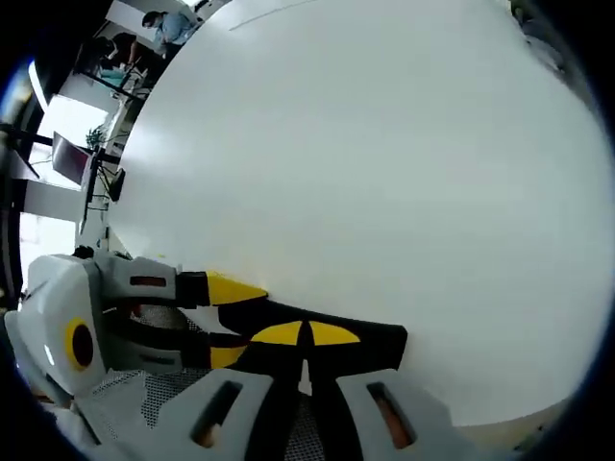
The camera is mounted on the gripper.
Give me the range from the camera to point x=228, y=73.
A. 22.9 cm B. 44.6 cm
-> A
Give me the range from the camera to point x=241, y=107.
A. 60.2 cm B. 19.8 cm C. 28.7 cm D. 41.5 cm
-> B
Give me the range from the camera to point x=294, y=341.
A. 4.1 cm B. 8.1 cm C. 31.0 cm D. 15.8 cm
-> B
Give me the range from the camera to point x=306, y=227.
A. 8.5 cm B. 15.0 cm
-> B
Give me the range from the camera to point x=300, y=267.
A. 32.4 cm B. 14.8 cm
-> B
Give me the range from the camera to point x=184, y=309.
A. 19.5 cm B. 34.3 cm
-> A
